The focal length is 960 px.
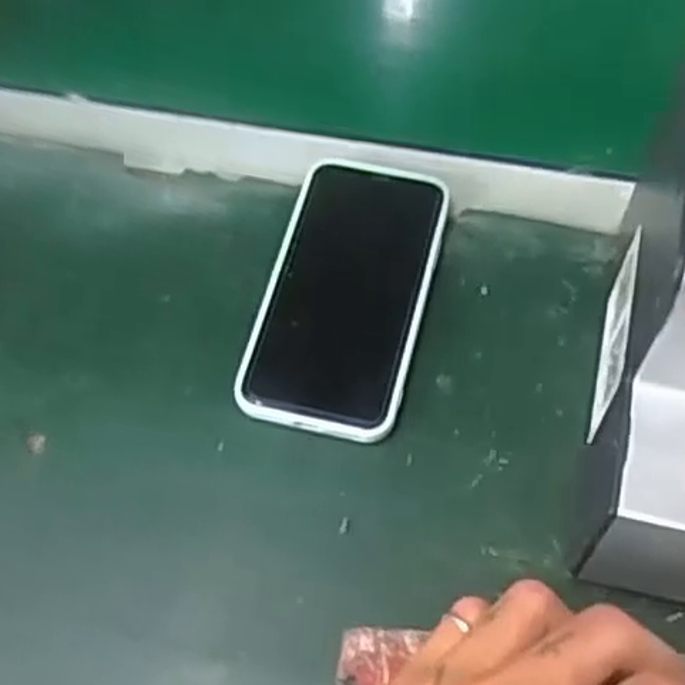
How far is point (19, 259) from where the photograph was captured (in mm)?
484

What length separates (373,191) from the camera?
483 millimetres

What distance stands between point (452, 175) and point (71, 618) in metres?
0.281

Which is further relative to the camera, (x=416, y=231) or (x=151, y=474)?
(x=416, y=231)

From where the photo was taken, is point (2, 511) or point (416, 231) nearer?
point (2, 511)

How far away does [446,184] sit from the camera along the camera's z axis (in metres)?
0.491

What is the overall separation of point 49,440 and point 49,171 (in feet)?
0.498

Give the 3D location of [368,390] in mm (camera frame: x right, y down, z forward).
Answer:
(12, 22, 436)

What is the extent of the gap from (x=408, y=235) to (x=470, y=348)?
0.210 feet

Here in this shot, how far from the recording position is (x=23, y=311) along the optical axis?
470 mm

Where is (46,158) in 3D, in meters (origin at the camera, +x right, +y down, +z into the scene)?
(-0.155, -0.096, 0.509)

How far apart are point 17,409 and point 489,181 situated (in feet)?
0.846

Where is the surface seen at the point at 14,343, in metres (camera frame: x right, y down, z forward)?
(-0.156, 0.001, 0.461)

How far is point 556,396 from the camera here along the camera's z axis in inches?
17.46

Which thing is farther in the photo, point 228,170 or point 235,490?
point 228,170

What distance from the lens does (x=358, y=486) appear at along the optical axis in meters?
0.419

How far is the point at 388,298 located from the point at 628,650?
0.679 ft

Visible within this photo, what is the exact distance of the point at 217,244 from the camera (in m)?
0.480

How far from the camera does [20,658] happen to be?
0.391 meters

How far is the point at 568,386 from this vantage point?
0.445 metres

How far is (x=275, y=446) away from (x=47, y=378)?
0.114 meters
